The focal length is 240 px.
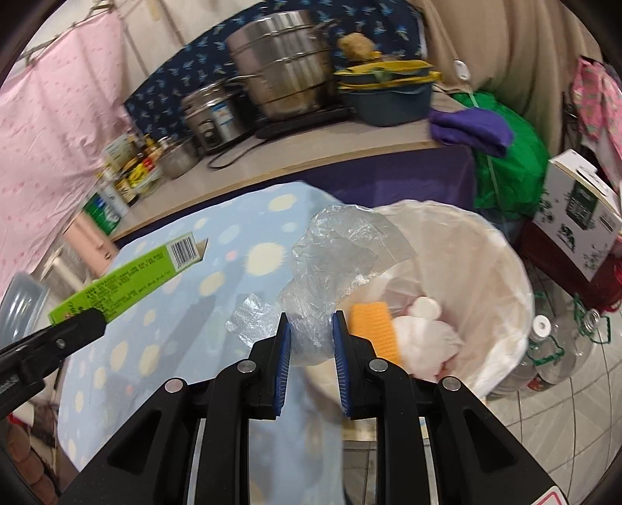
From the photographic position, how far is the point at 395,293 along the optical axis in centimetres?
38.6

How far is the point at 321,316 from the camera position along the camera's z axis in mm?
108

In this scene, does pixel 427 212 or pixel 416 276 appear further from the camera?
pixel 416 276

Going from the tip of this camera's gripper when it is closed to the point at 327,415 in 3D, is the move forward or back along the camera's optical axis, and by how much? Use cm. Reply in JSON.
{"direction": "forward", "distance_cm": 10.5}

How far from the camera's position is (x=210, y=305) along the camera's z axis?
0.318 meters

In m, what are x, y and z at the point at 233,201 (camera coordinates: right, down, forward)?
(-0.175, -0.133, 0.502)

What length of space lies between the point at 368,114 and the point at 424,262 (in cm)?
36.4

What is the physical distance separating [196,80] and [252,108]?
37.0 cm

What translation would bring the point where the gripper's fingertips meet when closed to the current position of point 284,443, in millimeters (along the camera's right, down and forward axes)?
(-27, 136, 50)

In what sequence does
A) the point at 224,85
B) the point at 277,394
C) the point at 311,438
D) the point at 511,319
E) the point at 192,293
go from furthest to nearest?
the point at 224,85
the point at 192,293
the point at 311,438
the point at 511,319
the point at 277,394

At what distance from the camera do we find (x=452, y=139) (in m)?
0.343

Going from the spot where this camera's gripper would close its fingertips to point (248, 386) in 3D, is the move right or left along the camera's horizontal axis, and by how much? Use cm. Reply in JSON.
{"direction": "left", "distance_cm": 2.2}

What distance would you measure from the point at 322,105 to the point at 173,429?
71.3 cm

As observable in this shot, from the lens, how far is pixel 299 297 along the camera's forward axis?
4.46 inches

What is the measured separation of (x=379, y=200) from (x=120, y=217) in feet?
3.393

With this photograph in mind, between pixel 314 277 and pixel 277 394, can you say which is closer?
pixel 277 394

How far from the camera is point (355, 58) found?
51.0 centimetres

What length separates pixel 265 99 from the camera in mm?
540

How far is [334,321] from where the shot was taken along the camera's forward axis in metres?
0.107

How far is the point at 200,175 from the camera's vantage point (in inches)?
26.29

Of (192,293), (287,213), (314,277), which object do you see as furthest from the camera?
(287,213)

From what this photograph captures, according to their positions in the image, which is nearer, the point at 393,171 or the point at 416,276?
the point at 416,276

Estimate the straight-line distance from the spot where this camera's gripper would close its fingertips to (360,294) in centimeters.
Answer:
25.2

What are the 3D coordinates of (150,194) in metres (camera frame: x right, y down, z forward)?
(-0.669, -0.277, 0.802)

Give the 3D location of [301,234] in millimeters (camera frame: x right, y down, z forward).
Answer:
(-16, -40, 362)

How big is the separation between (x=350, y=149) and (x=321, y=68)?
1.000ft
